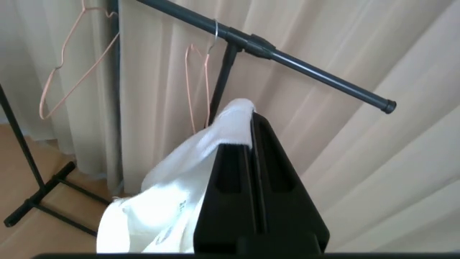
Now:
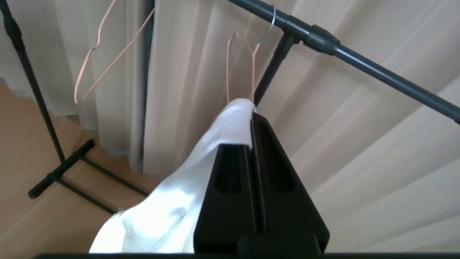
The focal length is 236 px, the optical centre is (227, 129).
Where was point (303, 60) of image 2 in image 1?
[263, 70]
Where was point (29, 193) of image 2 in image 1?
[5, 221]
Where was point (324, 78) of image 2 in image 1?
[282, 83]
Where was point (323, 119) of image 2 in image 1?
[286, 121]
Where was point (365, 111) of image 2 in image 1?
[322, 111]
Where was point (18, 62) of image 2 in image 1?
out of view
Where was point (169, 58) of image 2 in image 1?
[140, 76]
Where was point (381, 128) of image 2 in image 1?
[337, 125]
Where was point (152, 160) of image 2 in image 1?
[132, 177]
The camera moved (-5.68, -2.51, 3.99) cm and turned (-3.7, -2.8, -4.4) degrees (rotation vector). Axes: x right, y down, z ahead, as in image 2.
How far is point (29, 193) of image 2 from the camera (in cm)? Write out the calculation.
Match in image 1: (5, 221)
Lens distortion: small
Corrected for the turn = (5, 221) rotated by (3.7, 2.8, 4.4) degrees = (24, 185)
Shift in y = 185 - 193 = -8 px, too small to triangulate
Estimated depth: about 113.7 cm
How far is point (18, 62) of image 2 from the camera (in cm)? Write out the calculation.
Match in image 1: out of view, so can't triangulate
Estimated depth: about 122.0 cm
